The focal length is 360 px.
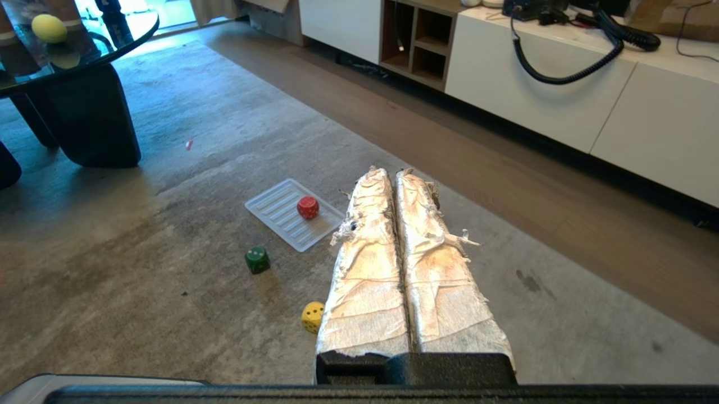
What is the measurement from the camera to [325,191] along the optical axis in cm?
116.0

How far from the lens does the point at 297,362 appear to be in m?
0.757

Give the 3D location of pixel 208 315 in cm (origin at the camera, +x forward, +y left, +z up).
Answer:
(83.1, 35.3, -25.9)

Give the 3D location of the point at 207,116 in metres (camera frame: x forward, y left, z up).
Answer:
(1.497, 0.640, 0.363)

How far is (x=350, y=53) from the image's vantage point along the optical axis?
1.752 meters

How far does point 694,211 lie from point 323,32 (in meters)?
1.690

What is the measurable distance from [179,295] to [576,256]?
1043 millimetres

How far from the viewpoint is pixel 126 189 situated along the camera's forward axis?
1145 millimetres

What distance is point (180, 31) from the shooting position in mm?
2236

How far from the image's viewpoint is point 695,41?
106.4 centimetres

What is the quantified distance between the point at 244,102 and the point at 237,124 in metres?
0.189

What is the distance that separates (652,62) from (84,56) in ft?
4.760

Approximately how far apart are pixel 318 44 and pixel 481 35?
1196 mm

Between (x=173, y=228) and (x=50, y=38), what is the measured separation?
55.3 centimetres

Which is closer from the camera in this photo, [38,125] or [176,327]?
[176,327]

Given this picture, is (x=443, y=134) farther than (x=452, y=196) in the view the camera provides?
Yes

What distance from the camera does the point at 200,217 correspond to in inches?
41.84

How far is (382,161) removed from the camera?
1.284 m

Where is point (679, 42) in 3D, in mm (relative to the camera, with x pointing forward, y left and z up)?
(1063, -950, 482)

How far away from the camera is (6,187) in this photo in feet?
3.740

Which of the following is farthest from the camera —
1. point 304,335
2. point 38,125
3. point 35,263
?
point 38,125

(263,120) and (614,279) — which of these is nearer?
(614,279)

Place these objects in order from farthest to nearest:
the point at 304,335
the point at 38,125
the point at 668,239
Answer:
the point at 38,125 → the point at 668,239 → the point at 304,335
